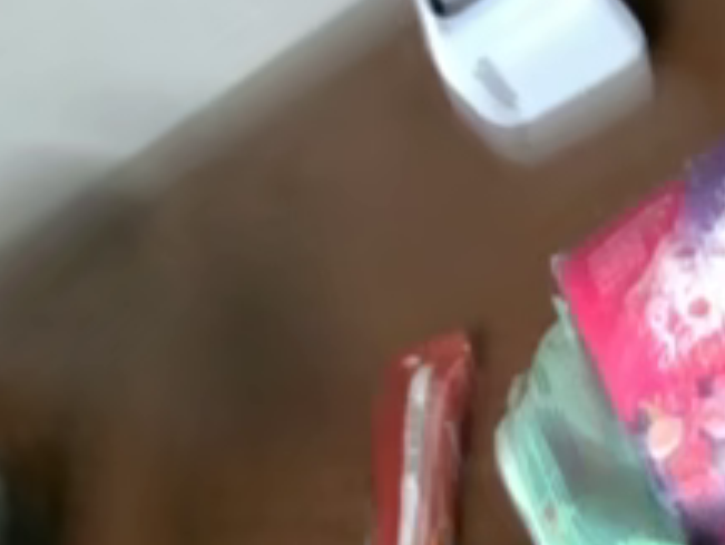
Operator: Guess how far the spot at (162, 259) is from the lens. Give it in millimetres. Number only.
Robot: 743
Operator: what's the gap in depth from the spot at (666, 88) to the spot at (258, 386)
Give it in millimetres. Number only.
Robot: 129
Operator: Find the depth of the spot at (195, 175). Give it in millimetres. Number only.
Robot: 753
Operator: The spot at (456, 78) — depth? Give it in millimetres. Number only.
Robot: 498
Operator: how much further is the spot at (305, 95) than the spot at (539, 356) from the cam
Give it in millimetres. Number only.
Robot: 301
